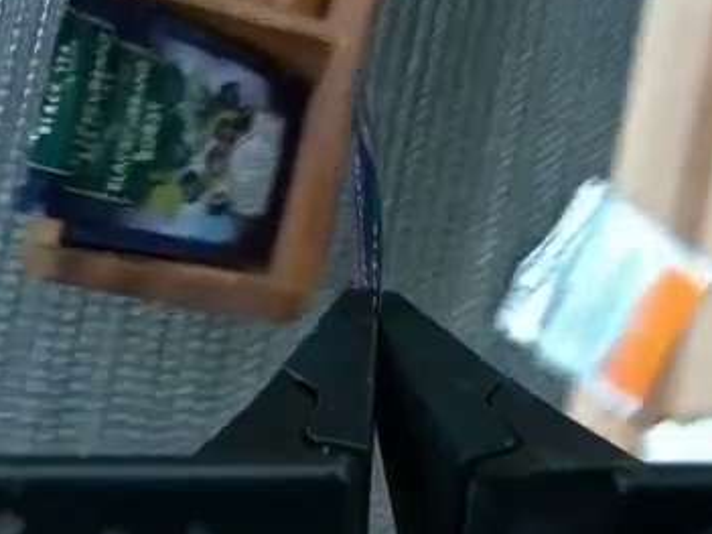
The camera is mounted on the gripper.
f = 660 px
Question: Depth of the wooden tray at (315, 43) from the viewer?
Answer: That's 19.2 centimeters.

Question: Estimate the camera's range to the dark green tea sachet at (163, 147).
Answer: Roughly 17.8 centimeters from the viewpoint.

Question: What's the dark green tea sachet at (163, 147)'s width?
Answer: 7.2 centimeters, roughly.

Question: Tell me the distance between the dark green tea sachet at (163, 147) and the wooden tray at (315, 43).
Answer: Roughly 5.3 centimeters in a straight line.

